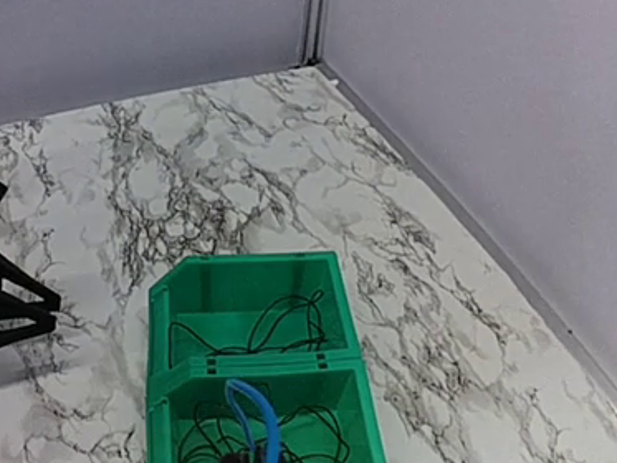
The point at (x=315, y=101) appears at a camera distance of 87.2 cm.
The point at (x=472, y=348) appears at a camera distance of 58.0 cm.
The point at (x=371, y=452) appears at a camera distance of 40.6 cm.
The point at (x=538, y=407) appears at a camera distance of 53.4 cm.
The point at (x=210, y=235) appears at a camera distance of 64.8 cm.
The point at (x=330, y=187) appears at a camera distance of 73.0 cm.
